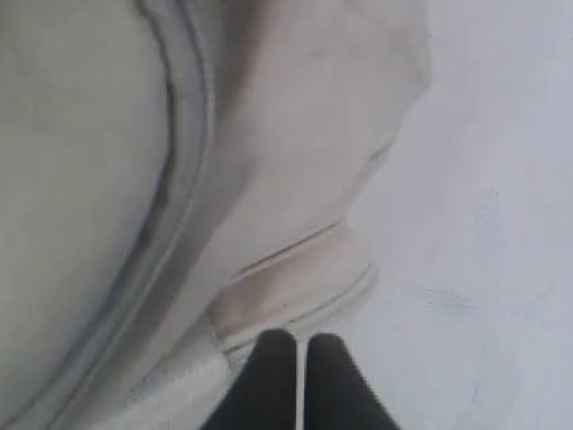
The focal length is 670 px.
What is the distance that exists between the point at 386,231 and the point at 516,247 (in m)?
0.071

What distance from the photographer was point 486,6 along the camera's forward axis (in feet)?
1.040

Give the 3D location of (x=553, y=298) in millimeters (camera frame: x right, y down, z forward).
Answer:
(138, 43, 347)

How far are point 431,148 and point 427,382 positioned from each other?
117mm

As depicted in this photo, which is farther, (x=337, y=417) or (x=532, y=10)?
(x=532, y=10)

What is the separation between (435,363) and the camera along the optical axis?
1.099ft

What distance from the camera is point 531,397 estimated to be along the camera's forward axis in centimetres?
35.1

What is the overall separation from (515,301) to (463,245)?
43 mm

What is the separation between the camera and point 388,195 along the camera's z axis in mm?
317

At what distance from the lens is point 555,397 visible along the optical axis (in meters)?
0.355

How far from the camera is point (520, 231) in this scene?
13.28 inches

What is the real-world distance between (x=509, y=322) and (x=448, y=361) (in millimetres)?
38

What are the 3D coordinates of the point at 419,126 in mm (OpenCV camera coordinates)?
(63, -42, 316)

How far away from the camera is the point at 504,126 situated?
0.327 metres

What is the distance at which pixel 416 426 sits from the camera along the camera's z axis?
1.105 feet

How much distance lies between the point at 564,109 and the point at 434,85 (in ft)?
0.237

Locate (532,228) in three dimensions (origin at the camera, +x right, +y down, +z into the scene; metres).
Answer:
(0.125, 0.007, 0.339)

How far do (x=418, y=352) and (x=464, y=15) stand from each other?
16.4 cm

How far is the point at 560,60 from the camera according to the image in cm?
33.0
